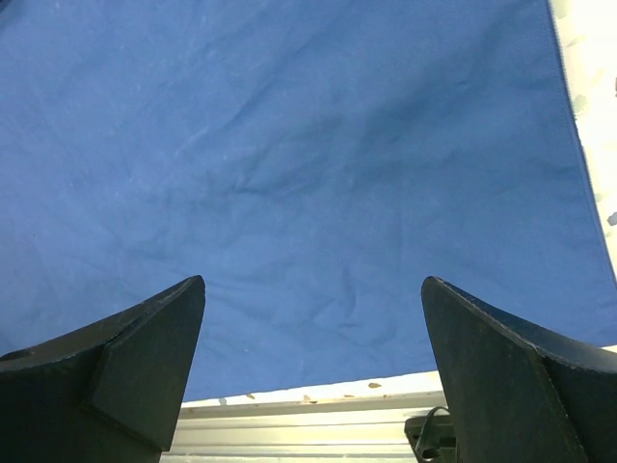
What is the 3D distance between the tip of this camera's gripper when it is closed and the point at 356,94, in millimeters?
143

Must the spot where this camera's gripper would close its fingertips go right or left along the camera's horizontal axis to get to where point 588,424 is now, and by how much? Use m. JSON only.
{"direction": "right", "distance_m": 0.045}

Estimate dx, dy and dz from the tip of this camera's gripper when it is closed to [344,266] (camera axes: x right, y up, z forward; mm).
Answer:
(24, -5, 152)

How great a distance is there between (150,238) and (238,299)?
99 mm

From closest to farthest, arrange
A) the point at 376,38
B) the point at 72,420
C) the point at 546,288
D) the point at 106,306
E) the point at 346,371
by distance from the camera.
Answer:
the point at 72,420 → the point at 376,38 → the point at 546,288 → the point at 346,371 → the point at 106,306

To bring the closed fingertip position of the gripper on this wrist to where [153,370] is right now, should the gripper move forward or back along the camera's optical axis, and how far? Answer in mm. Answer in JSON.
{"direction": "back", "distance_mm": 47}

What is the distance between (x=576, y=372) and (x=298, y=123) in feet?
0.747

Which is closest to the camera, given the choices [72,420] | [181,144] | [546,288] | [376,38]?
[72,420]

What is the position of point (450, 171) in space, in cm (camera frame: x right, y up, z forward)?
(8.7, 4.3, 24.5)

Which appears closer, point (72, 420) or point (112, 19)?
point (72, 420)

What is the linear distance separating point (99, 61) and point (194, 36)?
0.290 feet

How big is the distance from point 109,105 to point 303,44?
171 mm

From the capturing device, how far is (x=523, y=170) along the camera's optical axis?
0.230 metres

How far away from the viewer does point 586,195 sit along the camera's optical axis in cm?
22.5

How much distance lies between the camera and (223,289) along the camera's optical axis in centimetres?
35.3

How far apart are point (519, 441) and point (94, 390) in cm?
8.8

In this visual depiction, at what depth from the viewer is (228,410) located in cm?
44.0

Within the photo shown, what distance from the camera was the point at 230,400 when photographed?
43.1 cm

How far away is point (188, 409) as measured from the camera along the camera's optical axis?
46.6cm

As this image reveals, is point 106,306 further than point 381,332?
Yes

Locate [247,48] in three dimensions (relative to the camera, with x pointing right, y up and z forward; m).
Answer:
(-0.045, 0.124, 0.247)

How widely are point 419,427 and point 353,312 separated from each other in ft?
0.446

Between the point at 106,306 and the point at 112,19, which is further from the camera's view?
the point at 106,306

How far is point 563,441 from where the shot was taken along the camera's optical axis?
67 millimetres

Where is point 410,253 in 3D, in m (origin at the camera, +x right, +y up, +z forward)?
(0.069, -0.011, 0.279)

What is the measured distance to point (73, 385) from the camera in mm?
69

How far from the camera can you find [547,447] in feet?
0.234
